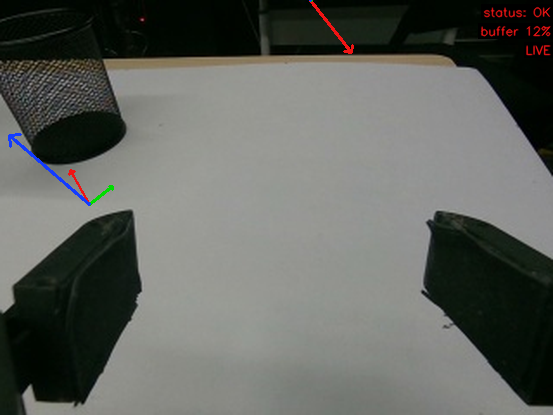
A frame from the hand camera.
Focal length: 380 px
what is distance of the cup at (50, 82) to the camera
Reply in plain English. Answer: Roughly 25.8 centimetres.
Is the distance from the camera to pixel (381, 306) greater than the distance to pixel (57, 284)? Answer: Yep
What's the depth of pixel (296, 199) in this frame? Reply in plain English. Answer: About 25.3 centimetres.
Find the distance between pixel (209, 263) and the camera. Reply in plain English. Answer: About 21.3 centimetres.
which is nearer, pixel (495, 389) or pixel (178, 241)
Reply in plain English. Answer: That would be pixel (495, 389).
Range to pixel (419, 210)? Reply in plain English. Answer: I'd estimate 24.1 centimetres.
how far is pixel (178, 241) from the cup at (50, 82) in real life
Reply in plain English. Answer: It's about 15.5 centimetres.
